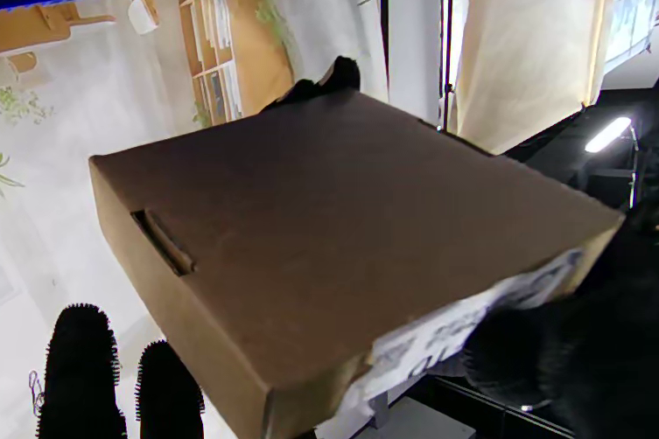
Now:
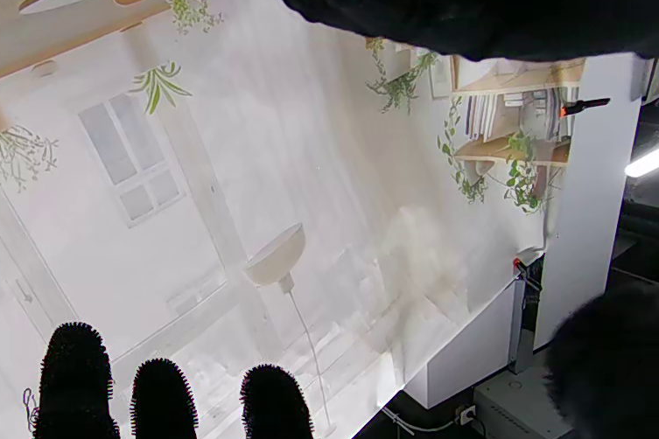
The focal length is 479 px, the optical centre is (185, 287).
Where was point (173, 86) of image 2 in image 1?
[2, 177]
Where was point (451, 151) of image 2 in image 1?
hidden
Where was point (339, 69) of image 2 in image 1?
hidden
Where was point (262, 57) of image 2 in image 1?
[101, 148]
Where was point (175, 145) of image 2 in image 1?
[6, 238]
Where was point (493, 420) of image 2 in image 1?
out of view
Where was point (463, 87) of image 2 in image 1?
hidden
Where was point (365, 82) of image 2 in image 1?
hidden
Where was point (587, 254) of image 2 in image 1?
hidden
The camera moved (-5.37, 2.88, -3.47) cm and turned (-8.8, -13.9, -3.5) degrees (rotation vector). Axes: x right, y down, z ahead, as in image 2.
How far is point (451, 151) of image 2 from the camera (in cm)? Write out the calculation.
Match in image 1: hidden, so can't triangulate
Depth ≈ 101.3 cm
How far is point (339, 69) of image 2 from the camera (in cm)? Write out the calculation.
Match in image 1: hidden, so can't triangulate
Depth ≈ 79.7 cm
